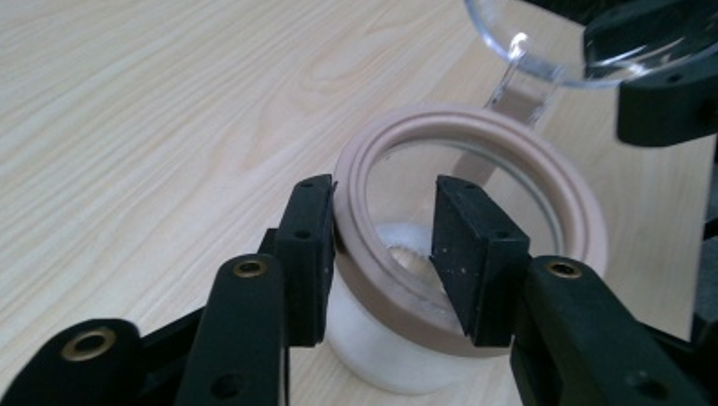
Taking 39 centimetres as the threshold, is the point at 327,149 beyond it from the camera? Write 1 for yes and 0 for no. 0
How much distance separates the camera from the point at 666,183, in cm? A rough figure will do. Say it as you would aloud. twenty-six centimetres
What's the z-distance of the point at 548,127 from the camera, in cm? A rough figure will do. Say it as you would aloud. twenty-seven centimetres
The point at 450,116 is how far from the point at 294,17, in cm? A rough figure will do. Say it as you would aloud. twenty-four centimetres
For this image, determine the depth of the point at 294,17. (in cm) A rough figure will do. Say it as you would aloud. thirty-one centimetres
